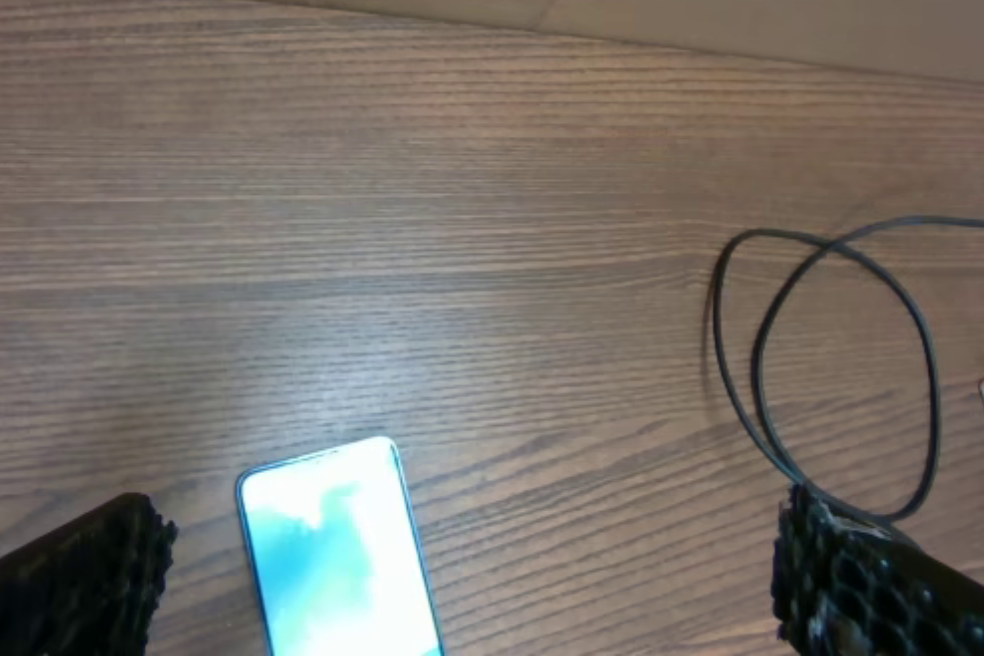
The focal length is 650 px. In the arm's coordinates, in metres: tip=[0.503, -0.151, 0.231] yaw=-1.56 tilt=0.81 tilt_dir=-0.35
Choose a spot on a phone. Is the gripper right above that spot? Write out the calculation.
Phone: pixel (327, 517)
Going straight down, the gripper lands at: (304, 498)
Gap right in the image ≈ 0.011 m
Gap up in the image ≈ -0.008 m
Image right, in the arm's axes = (cos(yaw), sin(yaw)) = (cos(-1.56), sin(-1.56)) = (0.011, -1.000)
Image up, in the arm's axes = (-sin(yaw), cos(yaw)) = (1.000, 0.011)
Move = gap right · image right + gap up · image up = 0.011 · (0.011, -1.000) + (-0.008) · (1.000, 0.011) = (-0.008, -0.011) m
New position = tip + move = (0.503, -0.151) + (-0.008, -0.011) = (0.495, -0.162) m
Length of the move = √((-0.008)² + (-0.011)²) = 0.014 m
Lined up (within 0.02 m)? 0.014 < 0.02, so yes
